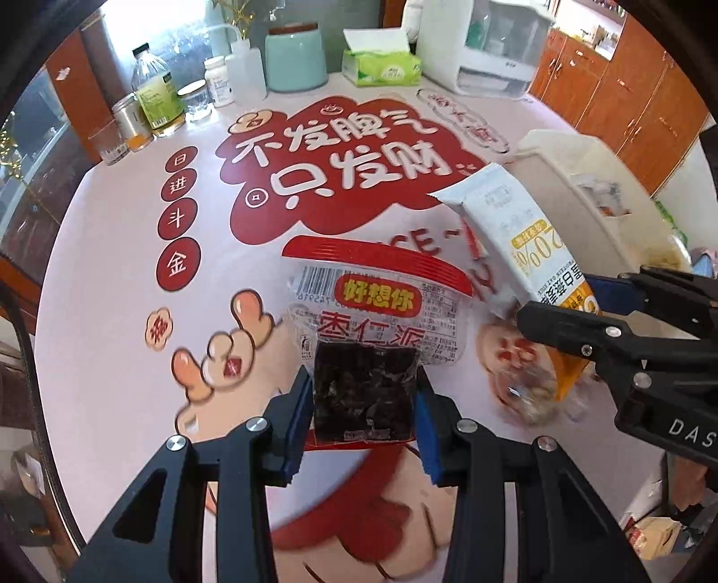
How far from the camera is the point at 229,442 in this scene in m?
0.066

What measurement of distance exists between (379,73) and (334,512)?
599 mm

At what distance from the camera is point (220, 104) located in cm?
35.7

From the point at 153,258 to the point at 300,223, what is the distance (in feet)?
0.542

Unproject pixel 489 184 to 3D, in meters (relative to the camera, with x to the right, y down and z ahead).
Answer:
(0.066, -0.060, 0.118)

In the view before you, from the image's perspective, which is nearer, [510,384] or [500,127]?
[510,384]

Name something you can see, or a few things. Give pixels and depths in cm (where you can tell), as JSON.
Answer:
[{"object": "tissue box", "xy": [382, 67], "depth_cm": 35.4}, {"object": "white appliance", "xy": [489, 45]}, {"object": "clear red-edged jujube snack packet", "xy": [373, 314]}, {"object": "teal canister", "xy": [294, 58]}]

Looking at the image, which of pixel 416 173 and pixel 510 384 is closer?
pixel 510 384

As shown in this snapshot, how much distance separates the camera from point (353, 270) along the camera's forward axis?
103 mm

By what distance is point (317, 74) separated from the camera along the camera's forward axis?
1.181ft

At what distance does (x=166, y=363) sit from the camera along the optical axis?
190 millimetres

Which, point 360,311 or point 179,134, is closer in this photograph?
point 360,311

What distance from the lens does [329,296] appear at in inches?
4.03

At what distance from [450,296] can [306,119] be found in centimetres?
36.4

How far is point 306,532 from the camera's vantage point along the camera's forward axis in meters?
0.145

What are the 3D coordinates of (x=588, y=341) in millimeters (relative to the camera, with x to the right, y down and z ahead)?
(90, 15, 79)

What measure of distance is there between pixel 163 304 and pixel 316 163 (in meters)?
0.223

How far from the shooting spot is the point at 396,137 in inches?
12.39
